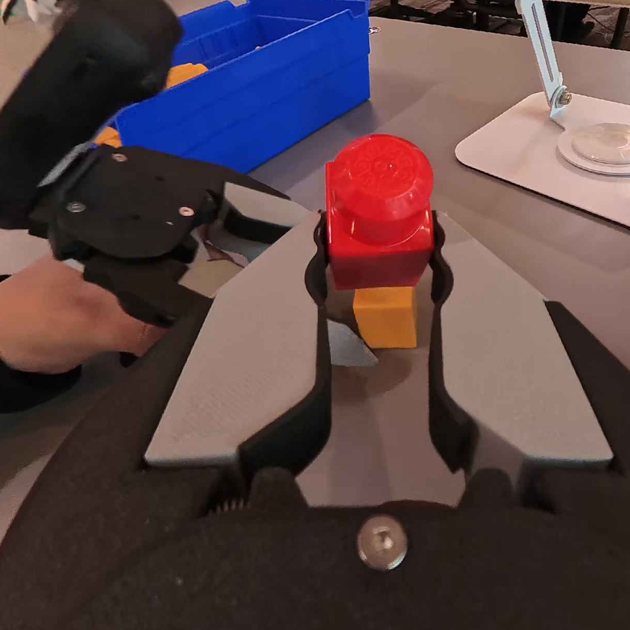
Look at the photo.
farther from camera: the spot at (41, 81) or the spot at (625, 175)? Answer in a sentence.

Of the spot at (41, 81) and the spot at (625, 175), the more distant from the viewpoint is the spot at (625, 175).

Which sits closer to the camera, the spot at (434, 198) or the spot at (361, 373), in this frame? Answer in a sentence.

Between the spot at (361, 373) and the spot at (434, 198), the nearer to the camera turns out to be the spot at (361, 373).

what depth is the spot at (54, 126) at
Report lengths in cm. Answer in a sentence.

By my estimate, the spot at (54, 126) is 15.3 centimeters from the camera.

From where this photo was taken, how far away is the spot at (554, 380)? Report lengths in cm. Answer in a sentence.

The spot at (554, 380) lies at roughly 7.1 centimeters from the camera.

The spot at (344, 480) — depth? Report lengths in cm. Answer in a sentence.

The range from the camera to the spot at (344, 480) is 20.6 centimeters.

